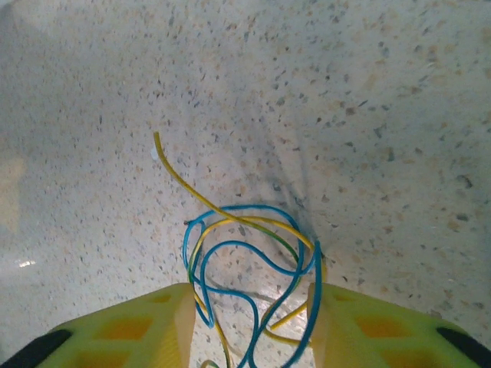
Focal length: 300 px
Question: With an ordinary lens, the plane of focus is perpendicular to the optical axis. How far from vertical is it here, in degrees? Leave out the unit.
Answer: 54

